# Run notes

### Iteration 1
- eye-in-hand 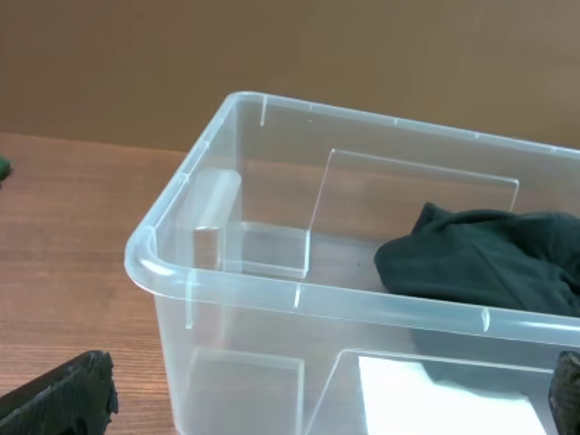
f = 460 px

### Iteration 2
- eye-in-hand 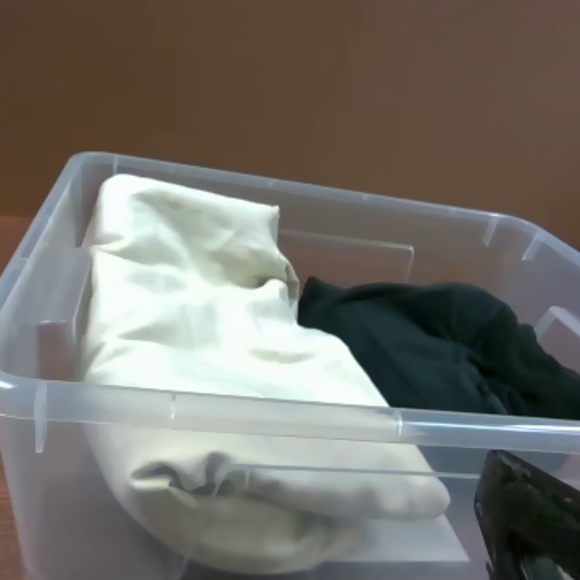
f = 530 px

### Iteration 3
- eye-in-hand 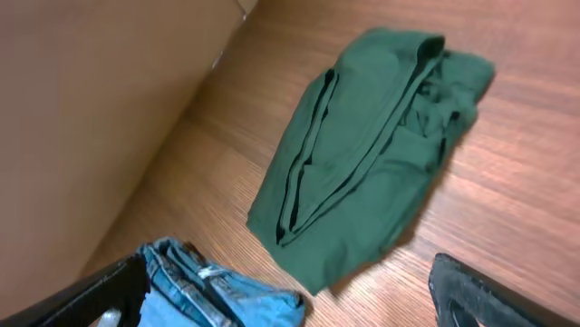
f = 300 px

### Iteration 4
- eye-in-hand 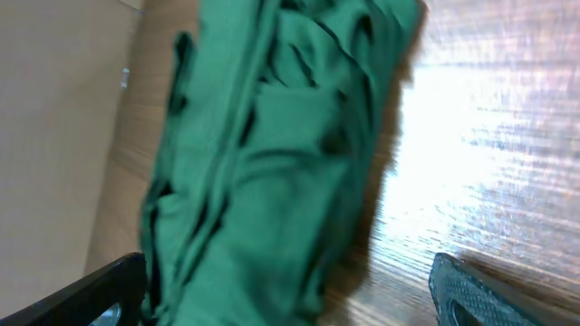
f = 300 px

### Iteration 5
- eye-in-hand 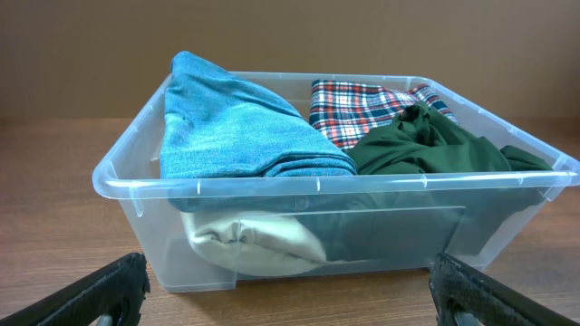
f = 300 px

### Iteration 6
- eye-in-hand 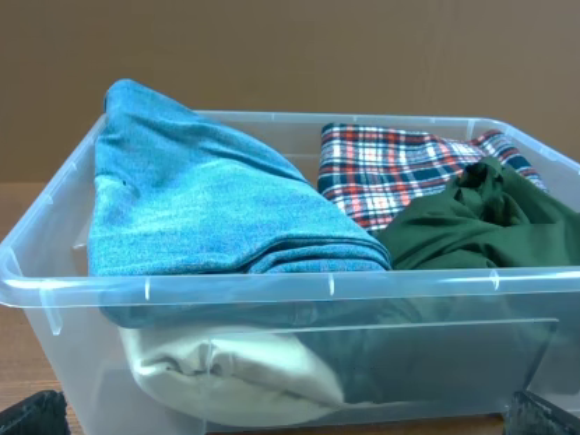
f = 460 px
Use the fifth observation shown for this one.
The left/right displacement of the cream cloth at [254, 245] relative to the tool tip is 3 cm to the left.
